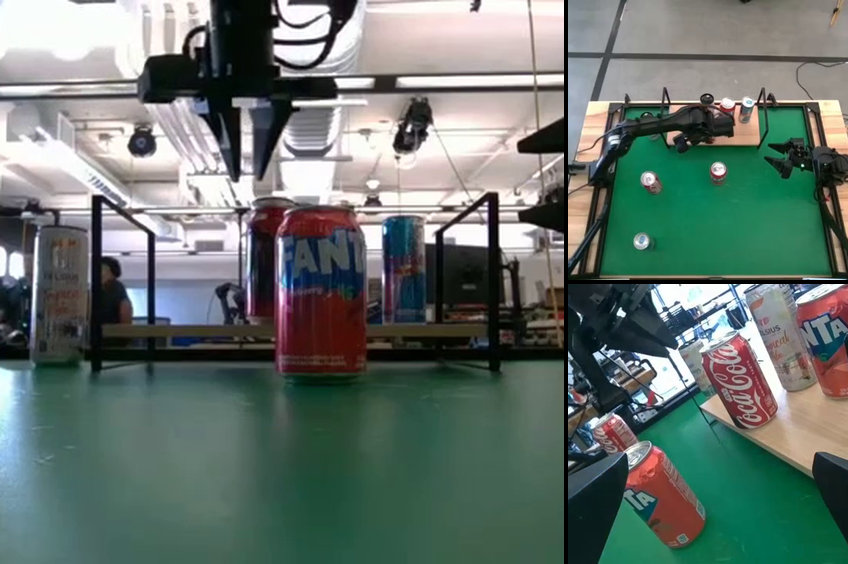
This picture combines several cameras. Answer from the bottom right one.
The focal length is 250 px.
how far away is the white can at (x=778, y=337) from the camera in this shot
33.3cm

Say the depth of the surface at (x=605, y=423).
47.1cm

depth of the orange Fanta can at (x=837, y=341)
26.1cm

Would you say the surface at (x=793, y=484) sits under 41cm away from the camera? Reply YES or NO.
YES

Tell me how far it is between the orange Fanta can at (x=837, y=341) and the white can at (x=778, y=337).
8.8cm

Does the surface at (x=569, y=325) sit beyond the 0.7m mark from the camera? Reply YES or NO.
NO

